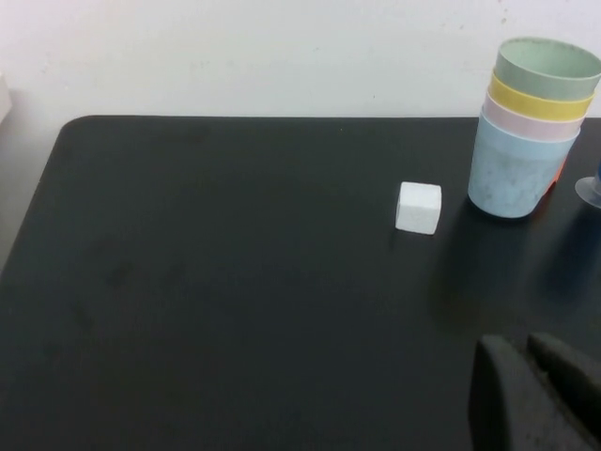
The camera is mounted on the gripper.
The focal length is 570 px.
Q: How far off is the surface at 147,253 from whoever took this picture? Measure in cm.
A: 45.1 centimeters
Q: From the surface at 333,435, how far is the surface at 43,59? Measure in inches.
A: 18.7 inches
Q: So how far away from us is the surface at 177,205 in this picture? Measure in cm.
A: 50.3 centimeters
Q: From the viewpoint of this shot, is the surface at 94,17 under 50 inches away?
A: yes
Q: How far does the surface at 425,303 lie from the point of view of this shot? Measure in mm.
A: 426 millimeters
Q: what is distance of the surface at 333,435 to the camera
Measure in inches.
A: 13.2 inches
